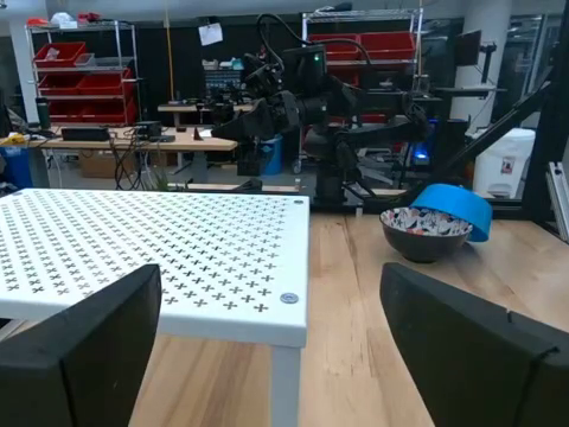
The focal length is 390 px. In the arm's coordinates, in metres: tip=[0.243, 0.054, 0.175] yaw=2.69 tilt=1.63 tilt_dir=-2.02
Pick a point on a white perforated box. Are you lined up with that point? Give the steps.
White perforated box: pixel (14, 259)
Spot straight below the gripper: below the picture
Offset right in the picture ≈ -0.164 m
Offset up in the picture ≈ 0.138 m
Picture right, in the arm's axes = (cos(yaw), sin(yaw)) = (cos(2.69), sin(2.69)) = (-0.900, 0.436)
Picture up, in the arm's axes = (-sin(yaw), cos(yaw)) = (-0.436, -0.900)
Move = offset right × picture right + offset up × picture up = -0.164 × (-0.900, 0.436) + 0.138 × (-0.436, -0.900) = (0.087, -0.196) m
Goal = tip + move = (0.243, 0.054) + (0.087, -0.196) = (0.330, -0.142) m
Distance to move = √(0.087² + (-0.196)²) = 0.214 m
Lined up (within 0.02 m)? 0.214 ≥ 0.02, so no
